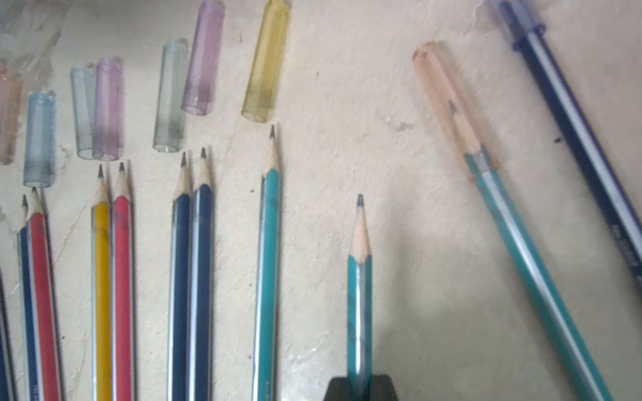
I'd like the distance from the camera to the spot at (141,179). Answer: 16.6 centimetres.
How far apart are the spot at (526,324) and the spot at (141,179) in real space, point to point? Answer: 17.0 centimetres.
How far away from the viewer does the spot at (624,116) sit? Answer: 9.0 centimetres.
